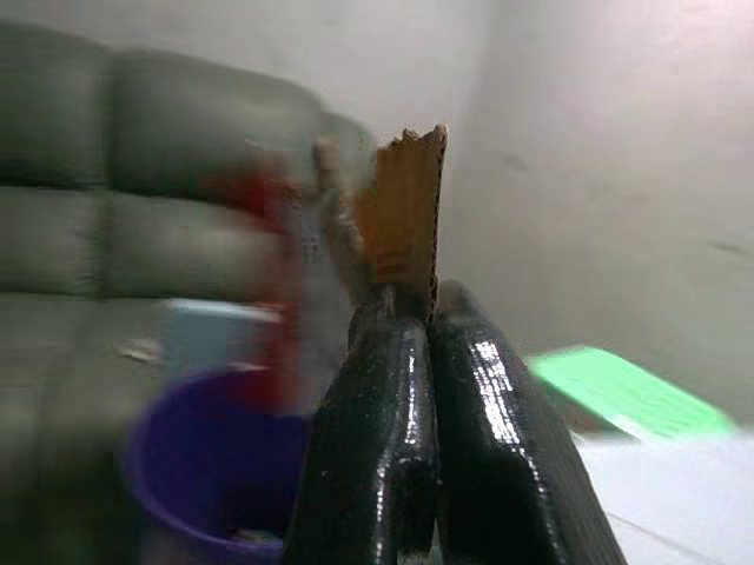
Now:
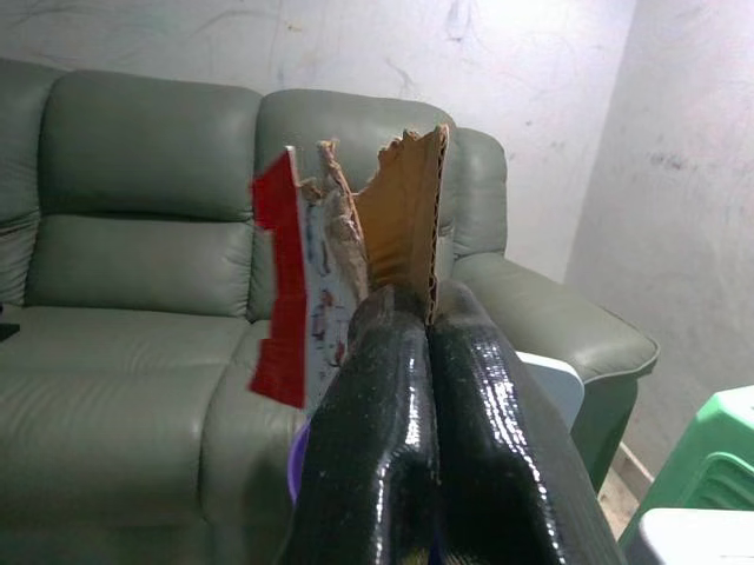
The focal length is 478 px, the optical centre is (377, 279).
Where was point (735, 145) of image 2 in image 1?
[565, 150]
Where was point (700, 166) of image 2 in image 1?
[538, 166]
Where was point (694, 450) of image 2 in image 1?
hidden
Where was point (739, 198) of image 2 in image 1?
[566, 196]
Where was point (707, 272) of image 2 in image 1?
[540, 259]
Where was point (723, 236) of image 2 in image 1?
[554, 228]
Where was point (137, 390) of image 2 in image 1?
out of view
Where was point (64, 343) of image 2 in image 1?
out of view
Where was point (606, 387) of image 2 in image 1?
hidden
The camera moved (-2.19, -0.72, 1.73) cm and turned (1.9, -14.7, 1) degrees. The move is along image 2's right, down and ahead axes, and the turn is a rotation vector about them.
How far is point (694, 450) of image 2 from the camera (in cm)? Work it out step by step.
In image 1: hidden, so can't triangulate
Depth ≈ 69.5 cm
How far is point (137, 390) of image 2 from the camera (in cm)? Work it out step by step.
In image 1: out of view, so can't triangulate
Depth ≈ 80.6 cm
